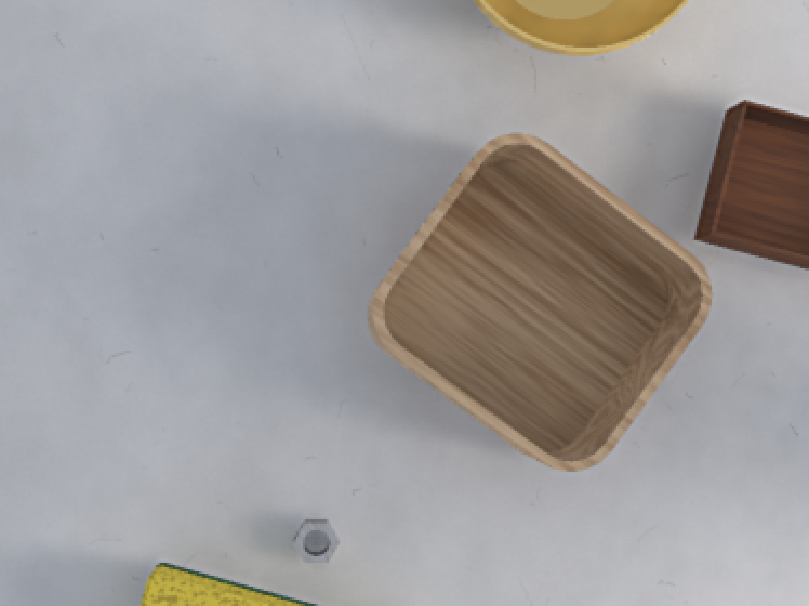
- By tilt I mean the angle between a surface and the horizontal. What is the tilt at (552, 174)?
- 89°
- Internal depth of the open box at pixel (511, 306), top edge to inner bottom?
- 4.0 cm
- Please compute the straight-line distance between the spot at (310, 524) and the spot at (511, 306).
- 11.9 cm
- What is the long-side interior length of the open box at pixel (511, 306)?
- 9.8 cm
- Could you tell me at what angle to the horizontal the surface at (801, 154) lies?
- 0°
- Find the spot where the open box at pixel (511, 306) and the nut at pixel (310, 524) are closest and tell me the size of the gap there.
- 6.8 cm
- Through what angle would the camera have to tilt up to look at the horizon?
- 85°
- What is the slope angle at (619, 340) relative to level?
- 0°
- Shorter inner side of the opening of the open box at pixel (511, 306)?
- 8.7 cm
